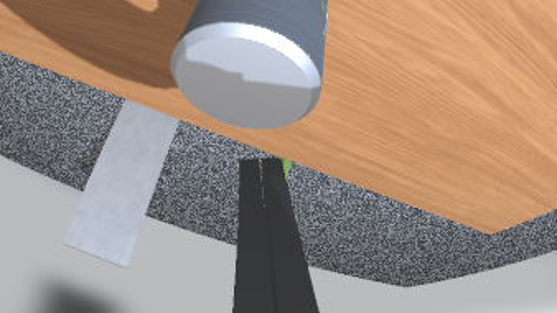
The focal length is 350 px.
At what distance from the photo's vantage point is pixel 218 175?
9.173 ft

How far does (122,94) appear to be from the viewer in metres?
0.371

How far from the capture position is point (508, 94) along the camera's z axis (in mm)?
275

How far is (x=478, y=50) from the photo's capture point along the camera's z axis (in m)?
0.242

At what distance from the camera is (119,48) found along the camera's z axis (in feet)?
0.994

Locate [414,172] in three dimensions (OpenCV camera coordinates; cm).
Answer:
(17.1, 2.1, 41.8)

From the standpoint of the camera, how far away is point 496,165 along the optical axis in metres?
0.375

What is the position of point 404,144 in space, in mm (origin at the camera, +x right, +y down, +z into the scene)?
(140, -12, 370)

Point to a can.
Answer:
[257, 32]

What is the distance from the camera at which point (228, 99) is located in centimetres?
17.0

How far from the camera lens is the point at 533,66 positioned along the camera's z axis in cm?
24.0
